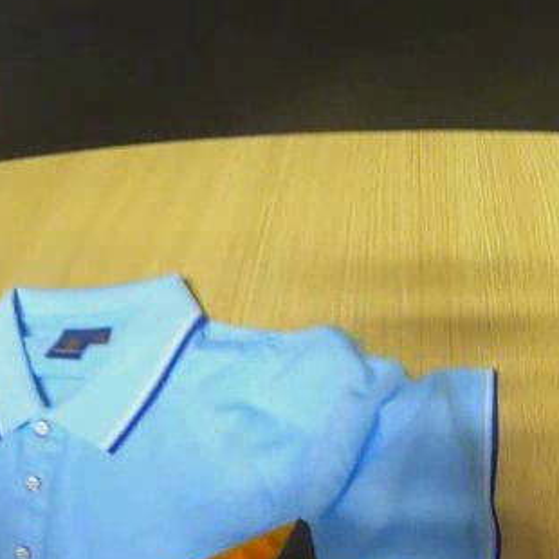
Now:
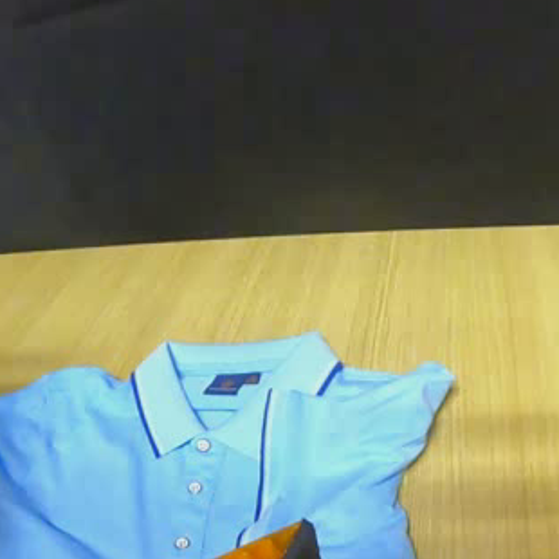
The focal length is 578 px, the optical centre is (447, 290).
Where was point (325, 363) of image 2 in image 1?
[185, 315]
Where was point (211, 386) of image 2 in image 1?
[56, 347]
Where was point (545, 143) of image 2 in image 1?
[477, 33]
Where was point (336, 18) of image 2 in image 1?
out of view
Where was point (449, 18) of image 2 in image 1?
out of view
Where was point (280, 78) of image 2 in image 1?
out of view
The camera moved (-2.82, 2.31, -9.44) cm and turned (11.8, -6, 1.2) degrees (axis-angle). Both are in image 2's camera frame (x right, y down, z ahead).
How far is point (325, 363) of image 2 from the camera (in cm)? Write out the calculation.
In image 1: (185, 315)
Lens distortion: too large to triangulate
Depth: about 39.8 cm
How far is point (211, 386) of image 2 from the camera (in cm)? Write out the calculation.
In image 1: (56, 347)
Lens distortion: too large to triangulate
Depth: about 38.9 cm
